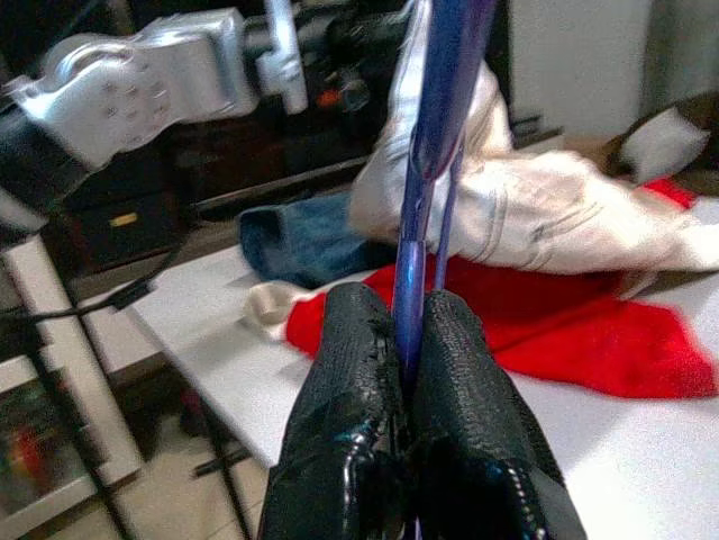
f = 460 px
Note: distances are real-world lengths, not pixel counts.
Pixel (244, 226) and pixel (402, 250): distance? Answer in a sentence.
Answer: That's roughly 59.1 centimetres.
Pixel (680, 512) and pixel (458, 371): distance? Answer in a sentence.
Answer: That's roughly 23.9 centimetres.
Pixel (461, 313) and pixel (238, 413): distance? Answer in a sentence.
Answer: That's roughly 32.4 centimetres.
At what distance from the camera does pixel (238, 413) appear? Answer in a sentence.
Answer: I'd estimate 36.5 centimetres.
